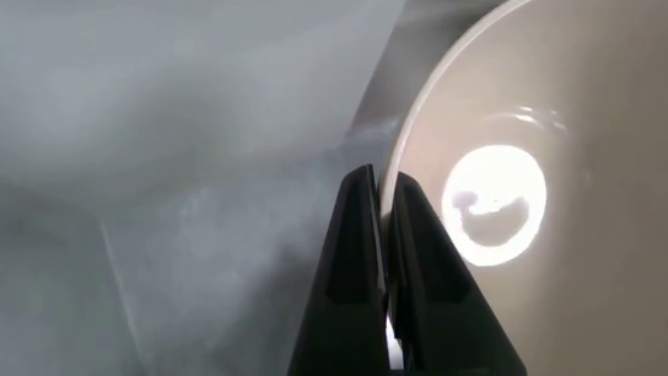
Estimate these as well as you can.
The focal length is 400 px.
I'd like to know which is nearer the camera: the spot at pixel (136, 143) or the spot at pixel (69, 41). the spot at pixel (69, 41)
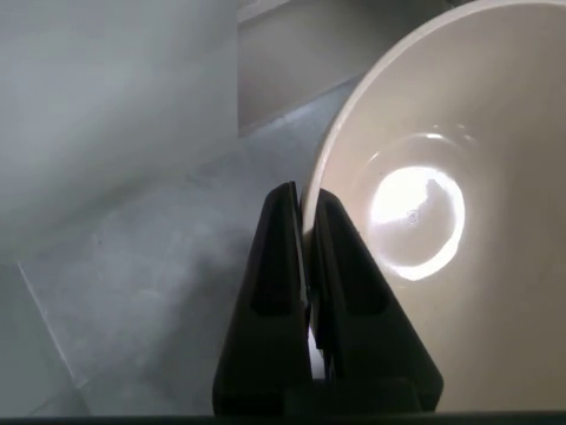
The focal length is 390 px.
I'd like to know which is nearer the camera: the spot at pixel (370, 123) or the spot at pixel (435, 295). the spot at pixel (370, 123)
